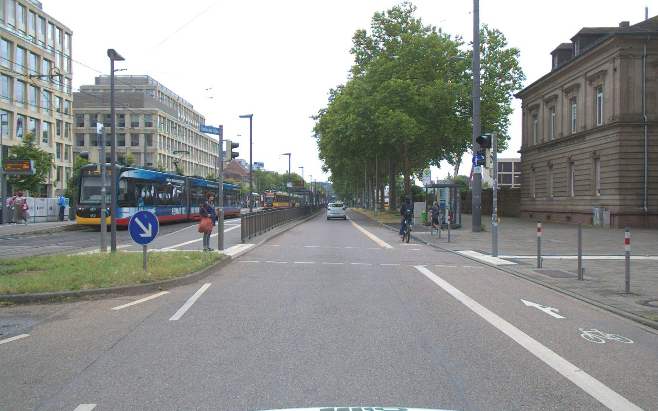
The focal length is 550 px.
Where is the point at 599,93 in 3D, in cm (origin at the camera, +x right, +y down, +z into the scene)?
(1555, -609, 3246)

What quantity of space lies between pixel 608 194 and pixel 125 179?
2616cm

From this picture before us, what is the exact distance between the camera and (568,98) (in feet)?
118

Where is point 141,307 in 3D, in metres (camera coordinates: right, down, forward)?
(-2.73, 1.42, 7.84)

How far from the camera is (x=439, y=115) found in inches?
1746

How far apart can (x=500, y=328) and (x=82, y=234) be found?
23559mm

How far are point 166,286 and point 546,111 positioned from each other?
3643 cm

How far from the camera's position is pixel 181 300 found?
329 inches

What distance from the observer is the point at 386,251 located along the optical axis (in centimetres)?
1722

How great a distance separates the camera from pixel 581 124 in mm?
34206

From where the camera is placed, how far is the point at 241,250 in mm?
16323

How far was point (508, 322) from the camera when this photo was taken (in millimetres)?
7201

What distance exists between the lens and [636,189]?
29229 mm

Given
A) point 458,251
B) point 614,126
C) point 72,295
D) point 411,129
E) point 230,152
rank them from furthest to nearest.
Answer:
point 411,129 > point 614,126 > point 458,251 > point 230,152 > point 72,295

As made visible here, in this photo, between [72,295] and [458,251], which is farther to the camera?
[458,251]

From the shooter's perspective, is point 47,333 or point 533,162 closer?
point 47,333

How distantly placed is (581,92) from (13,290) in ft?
111

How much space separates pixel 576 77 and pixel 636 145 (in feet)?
23.8

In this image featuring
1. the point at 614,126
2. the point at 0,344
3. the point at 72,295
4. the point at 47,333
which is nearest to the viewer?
the point at 0,344

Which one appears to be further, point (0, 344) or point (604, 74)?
point (604, 74)

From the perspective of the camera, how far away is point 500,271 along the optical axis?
41.2 feet

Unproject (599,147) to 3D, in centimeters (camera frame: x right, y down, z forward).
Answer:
(1509, -297, 3146)

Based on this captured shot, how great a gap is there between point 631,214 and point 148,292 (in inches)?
1082
